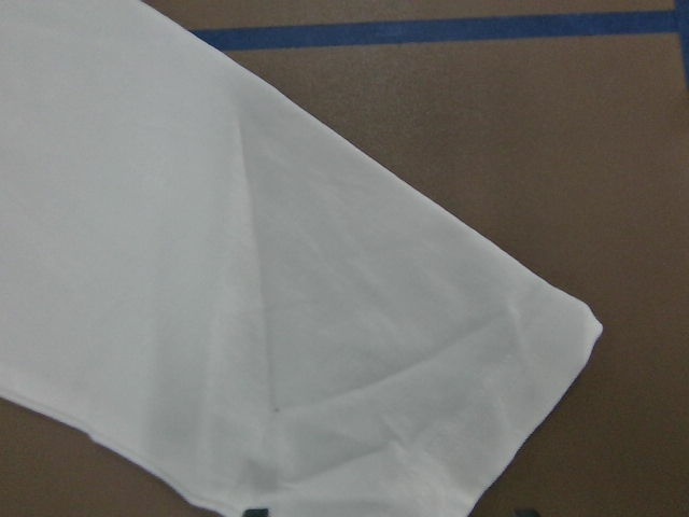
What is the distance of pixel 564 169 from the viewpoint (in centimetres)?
18.8

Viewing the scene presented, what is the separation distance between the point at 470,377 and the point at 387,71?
0.121m

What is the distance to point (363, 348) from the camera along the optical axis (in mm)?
178

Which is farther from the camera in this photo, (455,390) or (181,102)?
(181,102)

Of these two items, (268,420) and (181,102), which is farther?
(181,102)

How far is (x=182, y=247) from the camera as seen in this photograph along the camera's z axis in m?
0.187

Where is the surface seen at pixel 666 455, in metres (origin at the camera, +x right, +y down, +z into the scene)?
(0.109, 0.067, 0.168)

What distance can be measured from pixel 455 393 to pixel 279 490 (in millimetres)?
69

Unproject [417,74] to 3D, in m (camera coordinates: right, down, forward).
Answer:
(0.028, -0.072, 0.197)

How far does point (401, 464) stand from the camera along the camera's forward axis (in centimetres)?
17.0

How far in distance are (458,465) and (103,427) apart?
0.125m

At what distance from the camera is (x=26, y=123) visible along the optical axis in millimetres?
200

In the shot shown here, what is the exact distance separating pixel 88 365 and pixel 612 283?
192 millimetres

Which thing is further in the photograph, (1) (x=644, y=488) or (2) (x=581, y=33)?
(2) (x=581, y=33)

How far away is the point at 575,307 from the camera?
0.178 m

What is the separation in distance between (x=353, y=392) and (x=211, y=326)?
5.7cm

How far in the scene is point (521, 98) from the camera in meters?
0.194

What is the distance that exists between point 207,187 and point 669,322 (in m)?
0.176

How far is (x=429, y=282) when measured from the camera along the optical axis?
18.2 cm

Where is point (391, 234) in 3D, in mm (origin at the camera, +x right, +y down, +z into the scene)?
(17, -8, 186)

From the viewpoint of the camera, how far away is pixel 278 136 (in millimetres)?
194
